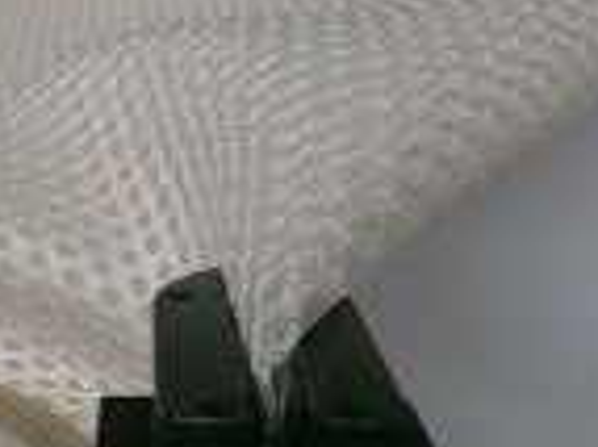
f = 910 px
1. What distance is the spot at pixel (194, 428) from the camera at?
around 7.7 cm
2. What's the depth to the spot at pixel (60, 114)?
around 15.7 cm
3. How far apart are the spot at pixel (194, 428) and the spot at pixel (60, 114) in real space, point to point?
around 9.4 cm
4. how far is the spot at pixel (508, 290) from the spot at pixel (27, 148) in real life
around 10.2 cm
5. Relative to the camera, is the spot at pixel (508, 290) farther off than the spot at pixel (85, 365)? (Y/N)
Y
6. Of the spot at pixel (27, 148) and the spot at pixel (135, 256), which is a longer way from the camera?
the spot at pixel (27, 148)
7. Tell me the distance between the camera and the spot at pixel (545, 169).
around 21.2 cm
